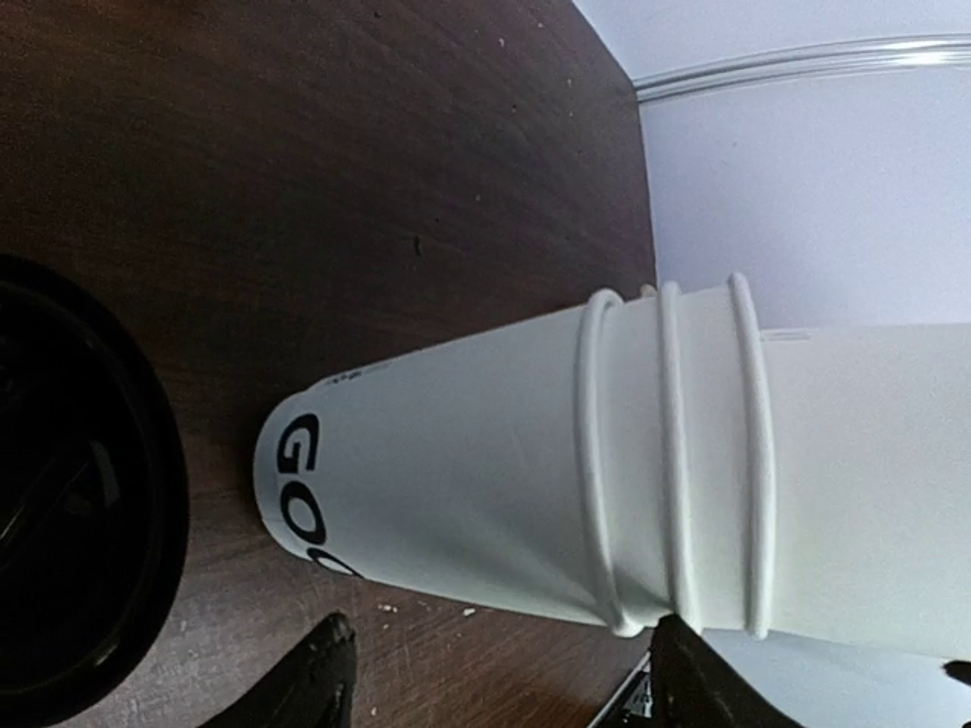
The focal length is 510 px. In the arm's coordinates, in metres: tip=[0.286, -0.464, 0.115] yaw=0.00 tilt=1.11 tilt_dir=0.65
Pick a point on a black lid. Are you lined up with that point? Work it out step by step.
Black lid: at (93, 466)
Going straight down, the gripper lands at: (240, 562)
Gap right in the image ~ -0.058 m
Gap up in the image ~ 0.032 m
Image right, in the arm's axes = (cos(yaw), sin(yaw)) = (cos(0.00), sin(0.00)) = (1.000, 0.000)
Image up, in the arm's axes = (-sin(yaw), cos(yaw)) = (0.000, 1.000)
Move = gap right * image right + gap up * image up = -0.058 * (1.000, 0.000) + 0.032 * (0.000, 1.000) = (-0.058, 0.032) m
Target = tip + move = (0.286, -0.464) + (-0.058, 0.032) = (0.228, -0.432) m
Length of the move = sqrt((-0.058)**2 + 0.032**2) = 0.066 m
Lined up (within 0.02 m)? 0.066 >= 0.02, so no
